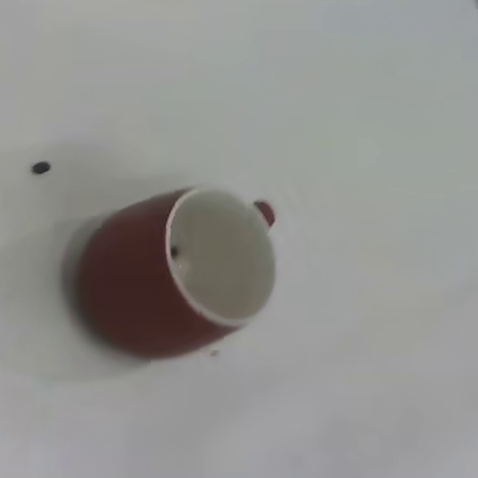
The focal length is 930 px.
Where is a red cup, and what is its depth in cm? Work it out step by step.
Pixel: (178, 268)
Edge pixels: (78, 273), (274, 273)
Apparent span = 274 - 78 = 196 px
Real span ≈ 10.6 cm
Depth = focal length * real span / apparent span = 930 * 10.6 / 196 = 50.3 cm
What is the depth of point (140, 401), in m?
0.54
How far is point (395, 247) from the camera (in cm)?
75.4
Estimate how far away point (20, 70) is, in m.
0.54
